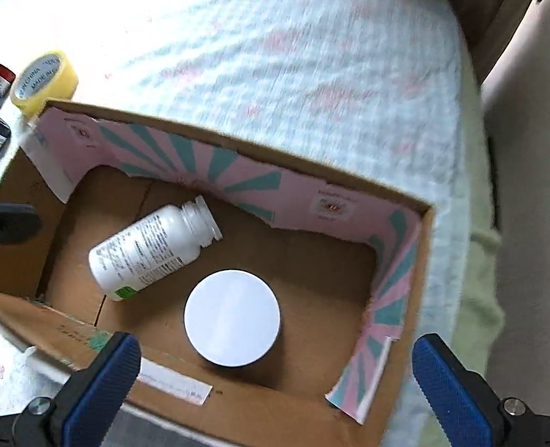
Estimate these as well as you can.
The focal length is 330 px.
deeper of point (76, 407) and point (496, 308): Point (496, 308).
point (141, 224) depth (from camera): 23.6 centimetres.
lens-to-point (537, 382) distance: 28.1 centimetres.
distance point (76, 407) to point (141, 224): 18.7 centimetres.
d(point (286, 92), point (452, 213)): 21.2 centimetres.
